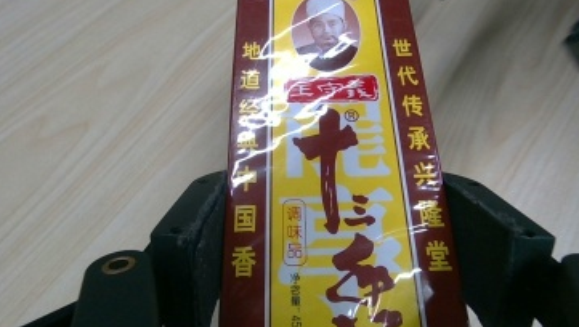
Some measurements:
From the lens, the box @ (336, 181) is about 3.2 inches away.
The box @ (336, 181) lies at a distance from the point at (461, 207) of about 1.1 inches.
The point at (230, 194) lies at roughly 3.2 inches from the camera.
